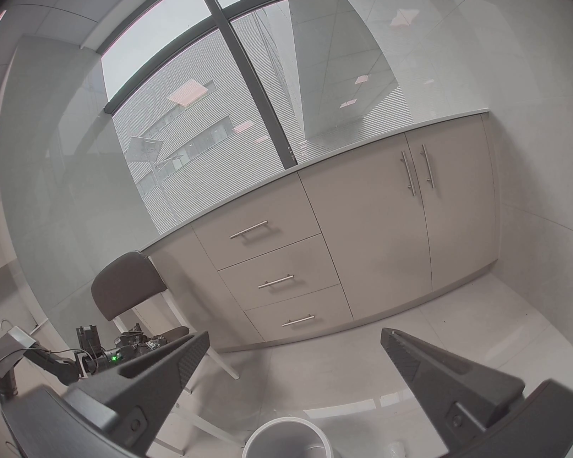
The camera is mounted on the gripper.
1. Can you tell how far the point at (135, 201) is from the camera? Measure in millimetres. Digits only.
1220
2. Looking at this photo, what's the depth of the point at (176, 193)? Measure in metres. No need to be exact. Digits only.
1.16
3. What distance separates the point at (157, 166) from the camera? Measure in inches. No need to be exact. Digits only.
44
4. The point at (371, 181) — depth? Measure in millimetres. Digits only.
550
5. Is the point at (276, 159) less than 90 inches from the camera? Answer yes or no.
Yes
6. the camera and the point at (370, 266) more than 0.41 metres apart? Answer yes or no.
Yes
